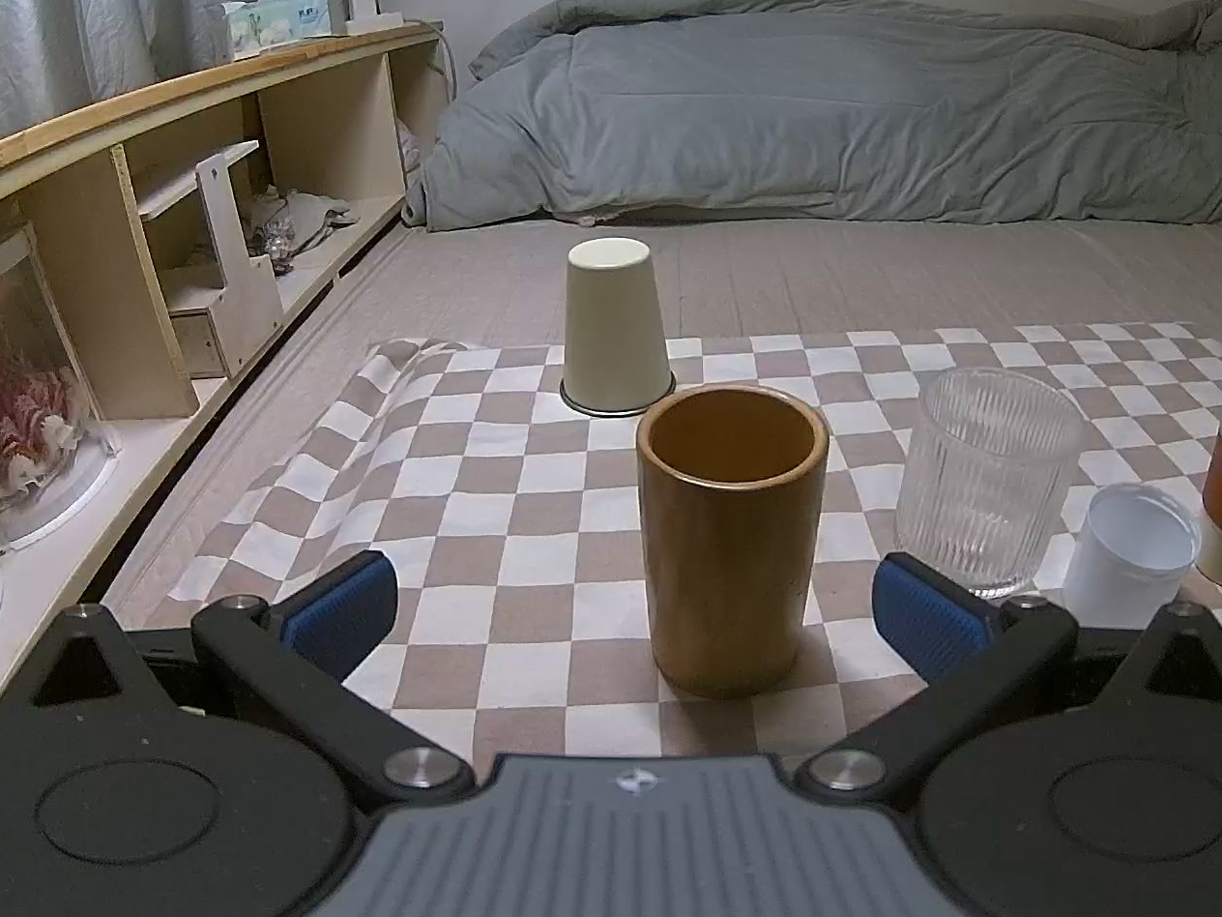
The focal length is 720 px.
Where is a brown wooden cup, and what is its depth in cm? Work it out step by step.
Pixel: (730, 462)
Endpoints: (643, 540), (815, 540)
Size in the image = 815 - 643 = 172 px
True size ~ 6.5 cm
Distance = focal length * true size / size in the image = 720 * 6.5 / 172 = 27.2 cm
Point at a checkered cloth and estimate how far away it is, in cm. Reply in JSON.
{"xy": [450, 458], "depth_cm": 45.4}
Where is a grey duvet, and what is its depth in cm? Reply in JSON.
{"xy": [623, 101], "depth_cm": 105.5}
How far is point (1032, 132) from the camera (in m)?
1.077
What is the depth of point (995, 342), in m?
0.549
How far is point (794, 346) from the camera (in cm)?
56.4
